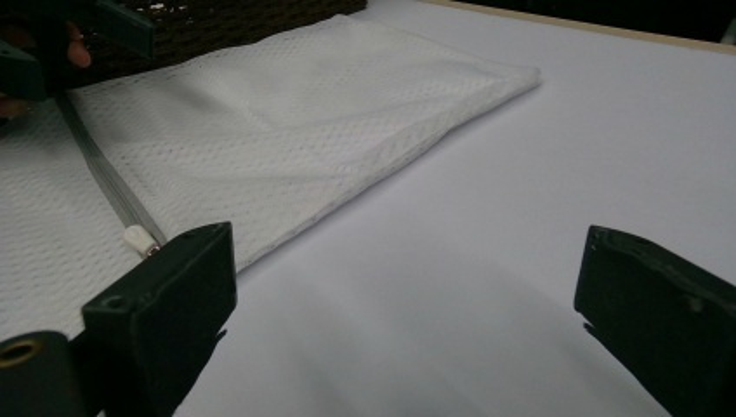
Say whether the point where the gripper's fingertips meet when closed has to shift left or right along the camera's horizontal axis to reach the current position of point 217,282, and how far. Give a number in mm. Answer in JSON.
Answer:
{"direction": "left", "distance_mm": 40}

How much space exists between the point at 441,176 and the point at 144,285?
17.7cm

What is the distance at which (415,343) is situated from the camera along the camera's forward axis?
0.144 meters

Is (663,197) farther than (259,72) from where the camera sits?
No

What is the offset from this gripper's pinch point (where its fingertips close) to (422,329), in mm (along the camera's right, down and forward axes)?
(13, 41, 35)

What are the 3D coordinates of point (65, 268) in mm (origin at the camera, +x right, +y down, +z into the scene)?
(-155, 31, 192)

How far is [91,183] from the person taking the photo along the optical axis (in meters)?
0.247

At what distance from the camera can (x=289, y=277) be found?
0.172 m

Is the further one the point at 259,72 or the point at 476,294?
the point at 259,72

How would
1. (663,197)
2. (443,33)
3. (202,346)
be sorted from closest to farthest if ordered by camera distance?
1. (202,346)
2. (663,197)
3. (443,33)

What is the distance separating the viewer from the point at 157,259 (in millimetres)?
70

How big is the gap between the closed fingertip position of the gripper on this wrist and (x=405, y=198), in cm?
9.5

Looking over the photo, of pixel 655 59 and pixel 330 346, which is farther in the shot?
pixel 655 59

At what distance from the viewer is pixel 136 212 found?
0.721 ft

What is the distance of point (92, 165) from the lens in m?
0.261

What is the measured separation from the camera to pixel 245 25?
40.1cm

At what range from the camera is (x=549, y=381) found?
0.423ft

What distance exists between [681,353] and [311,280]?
0.432 feet

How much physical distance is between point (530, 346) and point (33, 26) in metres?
0.349

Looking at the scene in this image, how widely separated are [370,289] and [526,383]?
68 millimetres

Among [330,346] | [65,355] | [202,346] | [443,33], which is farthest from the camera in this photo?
[443,33]

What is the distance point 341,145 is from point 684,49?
30.7cm

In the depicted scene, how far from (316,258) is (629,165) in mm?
179

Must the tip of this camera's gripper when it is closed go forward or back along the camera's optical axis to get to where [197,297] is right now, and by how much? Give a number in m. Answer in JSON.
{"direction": "back", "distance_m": 0.041}

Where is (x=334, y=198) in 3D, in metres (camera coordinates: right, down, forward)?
(-0.018, -0.005, 0.204)

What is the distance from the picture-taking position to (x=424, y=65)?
33.0cm

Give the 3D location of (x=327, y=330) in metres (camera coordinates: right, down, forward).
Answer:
(-0.016, 0.049, 0.151)
